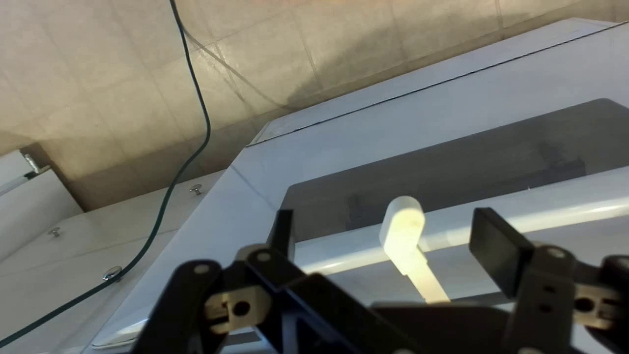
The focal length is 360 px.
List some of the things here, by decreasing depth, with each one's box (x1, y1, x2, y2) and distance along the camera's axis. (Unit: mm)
white cabinet: [0, 150, 33, 195]; 1155 mm
white cabinet: [0, 170, 83, 261]; 1144 mm
white cabinet: [0, 171, 223, 354]; 785 mm
white cabinet: [97, 25, 629, 339]; 606 mm
white plastic handle: [379, 196, 450, 303]; 181 mm

